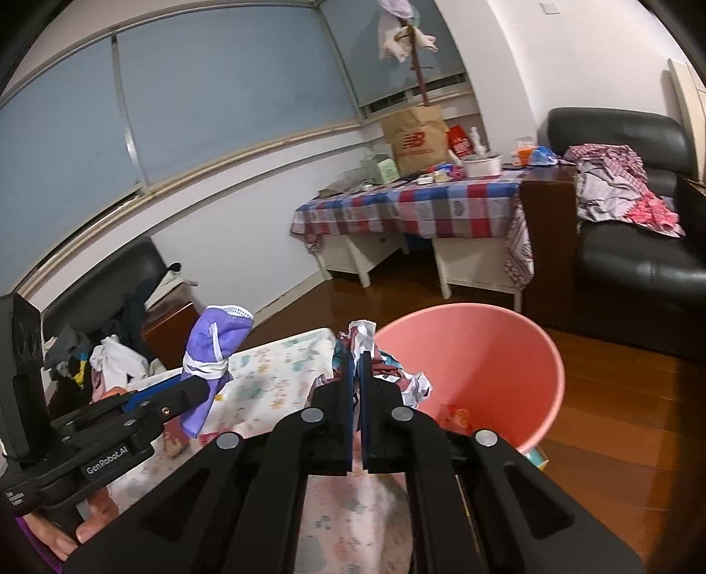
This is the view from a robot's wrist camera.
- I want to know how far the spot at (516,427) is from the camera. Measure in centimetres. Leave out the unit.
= 26.1
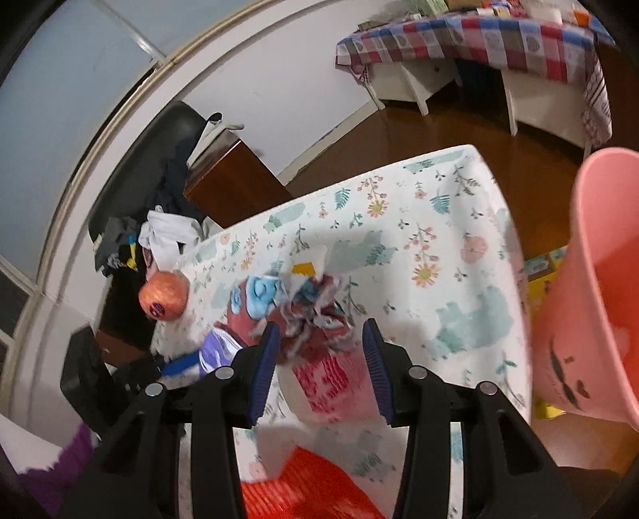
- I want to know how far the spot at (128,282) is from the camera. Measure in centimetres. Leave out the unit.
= 75.3
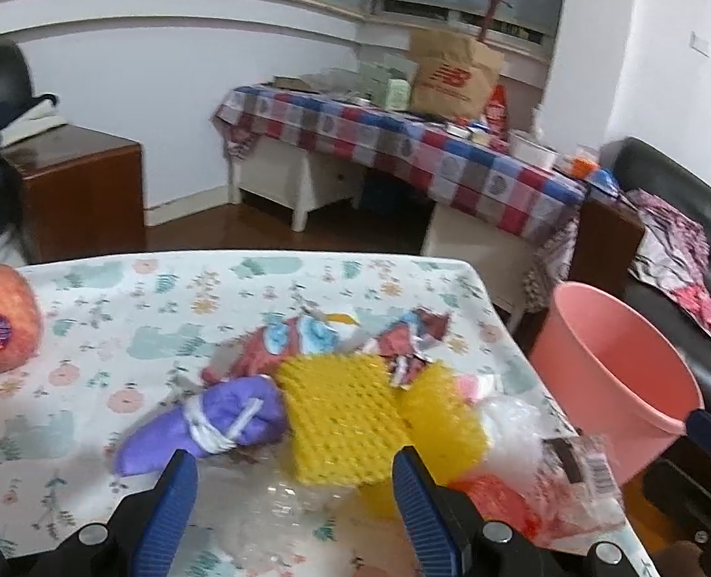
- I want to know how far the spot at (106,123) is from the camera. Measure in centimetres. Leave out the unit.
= 105.4
